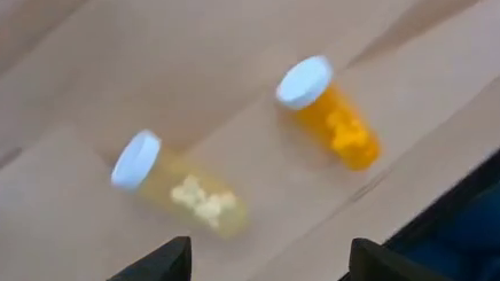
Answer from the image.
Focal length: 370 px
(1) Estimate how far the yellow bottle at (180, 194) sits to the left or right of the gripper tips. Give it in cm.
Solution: 4.4 cm to the left.
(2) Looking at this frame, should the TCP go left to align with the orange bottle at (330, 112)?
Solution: No.
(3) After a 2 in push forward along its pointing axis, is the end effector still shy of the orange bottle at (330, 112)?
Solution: Yes.
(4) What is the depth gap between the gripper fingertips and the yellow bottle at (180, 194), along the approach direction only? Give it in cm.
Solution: 8.5 cm.
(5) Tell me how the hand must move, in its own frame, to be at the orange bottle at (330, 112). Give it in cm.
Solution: 3.3 cm to the right, 2.8 cm up and 9.5 cm forward.
